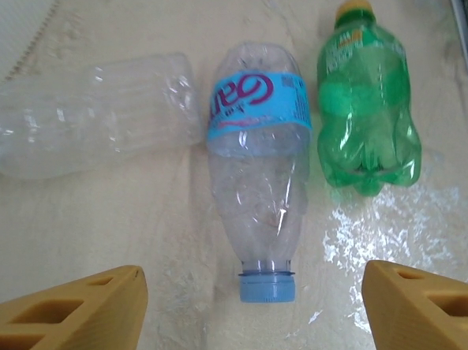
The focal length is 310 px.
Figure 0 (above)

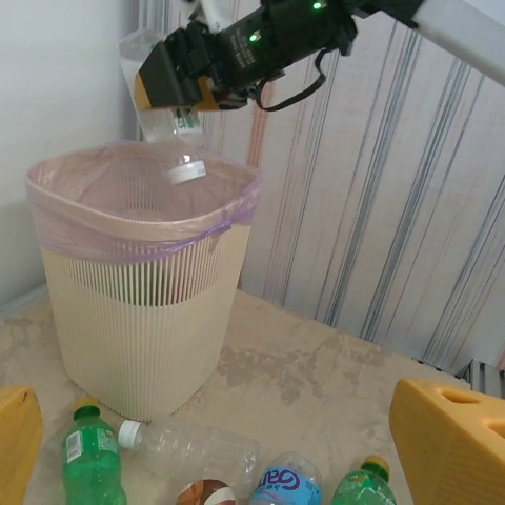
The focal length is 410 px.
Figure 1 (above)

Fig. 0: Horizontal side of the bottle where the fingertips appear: left
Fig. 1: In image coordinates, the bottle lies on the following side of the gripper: left.
